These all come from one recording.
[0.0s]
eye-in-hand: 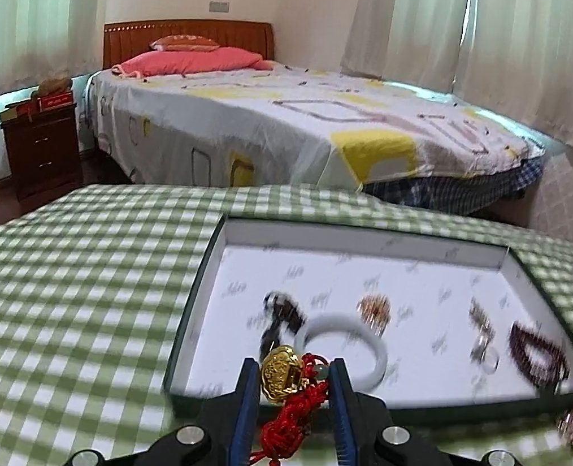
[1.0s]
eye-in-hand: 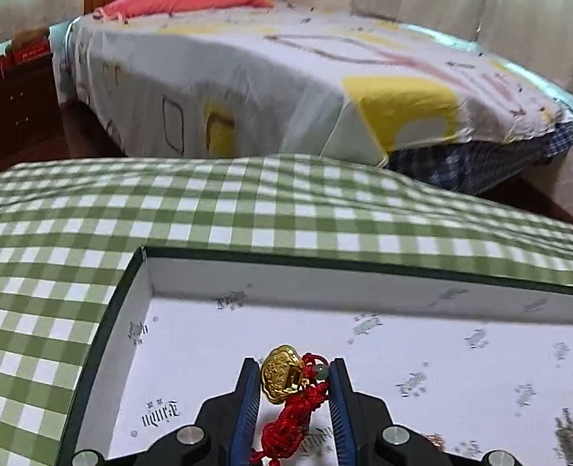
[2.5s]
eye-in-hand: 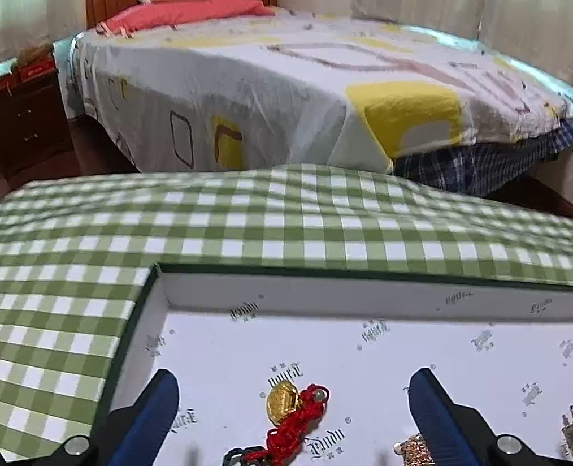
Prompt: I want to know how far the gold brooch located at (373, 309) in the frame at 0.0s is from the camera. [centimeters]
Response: ~28.2cm

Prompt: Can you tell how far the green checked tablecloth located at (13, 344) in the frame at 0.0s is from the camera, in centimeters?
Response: ~21.4cm

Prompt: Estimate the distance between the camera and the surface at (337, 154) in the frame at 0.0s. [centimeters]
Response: ~52.8cm

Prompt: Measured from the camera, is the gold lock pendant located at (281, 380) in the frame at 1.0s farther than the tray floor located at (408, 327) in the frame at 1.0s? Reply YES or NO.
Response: NO

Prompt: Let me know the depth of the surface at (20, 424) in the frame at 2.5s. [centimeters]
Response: ~12.9cm

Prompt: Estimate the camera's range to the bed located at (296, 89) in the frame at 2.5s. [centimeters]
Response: ~38.3cm

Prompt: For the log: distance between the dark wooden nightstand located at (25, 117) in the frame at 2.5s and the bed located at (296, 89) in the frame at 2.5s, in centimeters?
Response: ~175.1cm

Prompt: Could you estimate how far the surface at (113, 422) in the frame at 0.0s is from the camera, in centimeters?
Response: ~17.5cm

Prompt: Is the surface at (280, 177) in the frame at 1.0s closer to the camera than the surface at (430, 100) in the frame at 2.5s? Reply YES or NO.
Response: YES

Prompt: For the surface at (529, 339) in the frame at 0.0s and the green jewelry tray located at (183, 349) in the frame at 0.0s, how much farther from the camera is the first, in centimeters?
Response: ~4.4cm

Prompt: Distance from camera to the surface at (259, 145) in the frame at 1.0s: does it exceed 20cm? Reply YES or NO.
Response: YES

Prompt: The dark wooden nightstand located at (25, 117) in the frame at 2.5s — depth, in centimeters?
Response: ~136.7cm

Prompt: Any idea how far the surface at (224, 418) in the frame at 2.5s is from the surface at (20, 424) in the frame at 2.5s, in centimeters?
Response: ~12.3cm

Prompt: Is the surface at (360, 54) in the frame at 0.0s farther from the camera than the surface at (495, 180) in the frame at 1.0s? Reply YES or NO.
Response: YES

